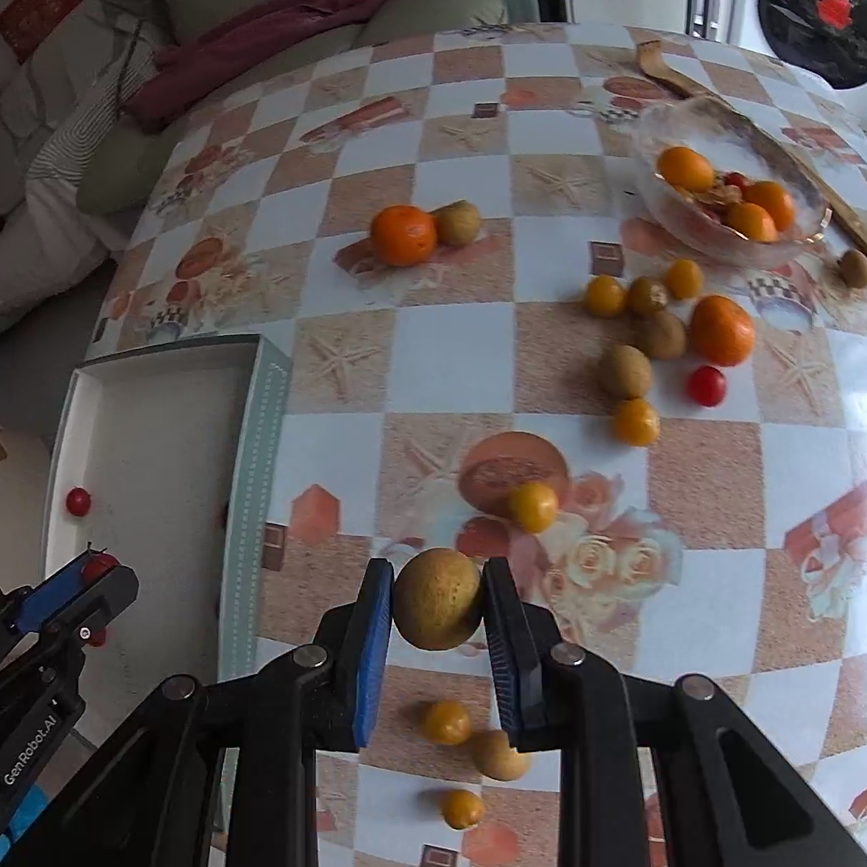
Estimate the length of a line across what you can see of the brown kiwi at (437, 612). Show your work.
Physical span ≈ 2.7 cm
Edge pixels: (437, 547), (437, 651)
Span in pixels = 651 - 547 = 104 px
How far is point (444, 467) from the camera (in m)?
0.215
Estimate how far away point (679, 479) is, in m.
0.187
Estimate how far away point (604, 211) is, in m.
0.223
